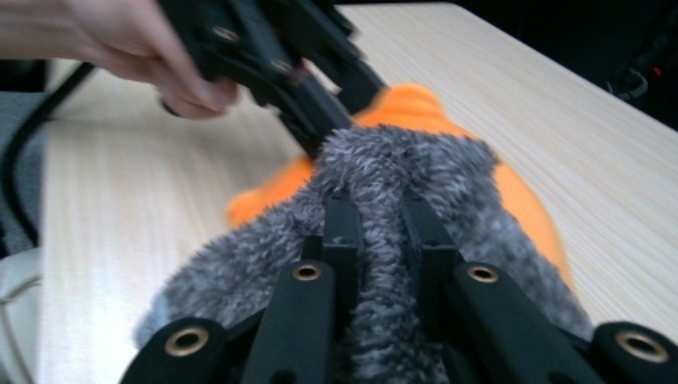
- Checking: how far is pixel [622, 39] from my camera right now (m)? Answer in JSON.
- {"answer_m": 1.298}
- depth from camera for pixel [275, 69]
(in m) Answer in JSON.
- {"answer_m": 0.127}
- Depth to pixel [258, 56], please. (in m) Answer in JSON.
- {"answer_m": 0.128}
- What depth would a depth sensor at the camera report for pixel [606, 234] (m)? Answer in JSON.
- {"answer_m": 0.266}
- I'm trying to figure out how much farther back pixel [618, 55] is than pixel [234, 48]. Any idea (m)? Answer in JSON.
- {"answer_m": 1.205}
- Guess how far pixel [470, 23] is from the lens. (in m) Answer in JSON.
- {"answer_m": 0.567}
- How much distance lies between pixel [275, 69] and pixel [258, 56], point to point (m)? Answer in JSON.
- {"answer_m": 0.008}
